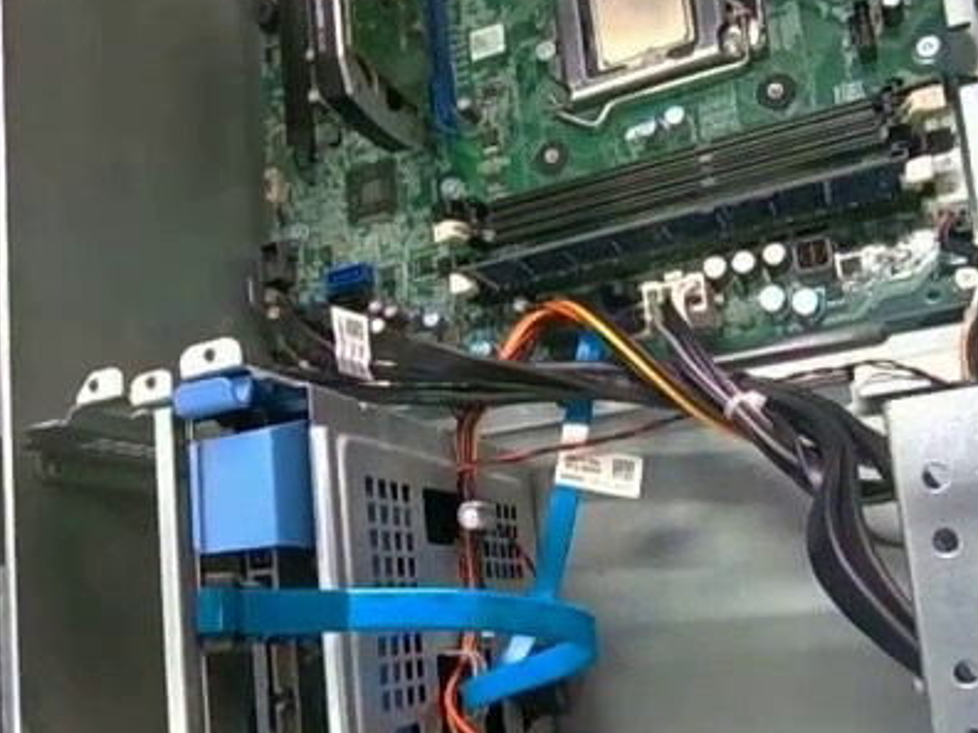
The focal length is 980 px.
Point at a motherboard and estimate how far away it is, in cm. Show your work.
Pixel: (633, 97)
Edges: (267, 119), (954, 119)
Apparent size = 954 - 267 = 687 px
Physical size ≈ 25.2 cm
Distance = focal length × physical size / apparent size = 980 × 25.2 / 687 = 35.9 cm
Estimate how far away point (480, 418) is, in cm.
29.4
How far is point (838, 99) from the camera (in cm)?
30.2
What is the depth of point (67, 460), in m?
0.273
